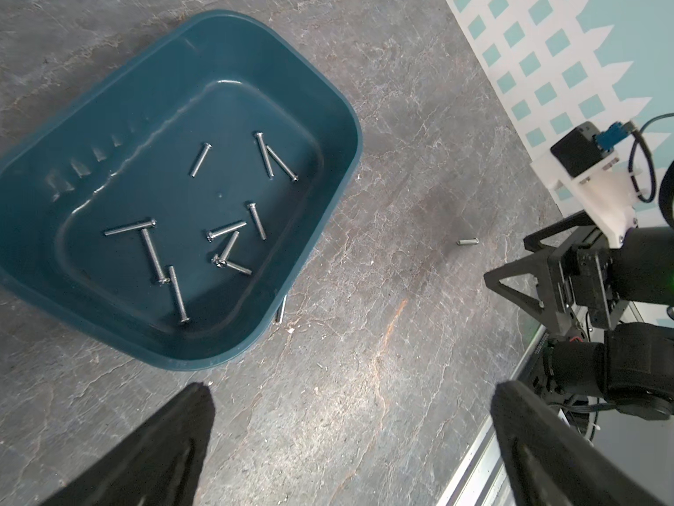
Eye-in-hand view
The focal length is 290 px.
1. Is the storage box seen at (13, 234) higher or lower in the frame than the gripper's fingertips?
higher
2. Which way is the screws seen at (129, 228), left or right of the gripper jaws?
left
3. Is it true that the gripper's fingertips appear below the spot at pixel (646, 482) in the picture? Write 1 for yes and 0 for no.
0
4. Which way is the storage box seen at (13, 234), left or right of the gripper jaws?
left
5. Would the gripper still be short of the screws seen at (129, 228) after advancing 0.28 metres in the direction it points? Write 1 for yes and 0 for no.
0
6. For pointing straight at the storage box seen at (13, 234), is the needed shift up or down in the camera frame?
up
